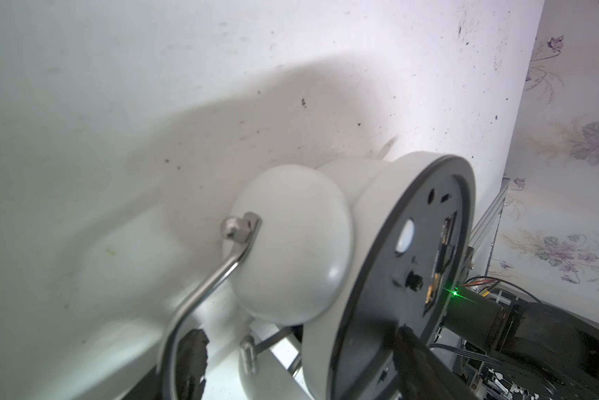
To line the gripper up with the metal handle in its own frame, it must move 2.0 in up.
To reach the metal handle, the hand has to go left.
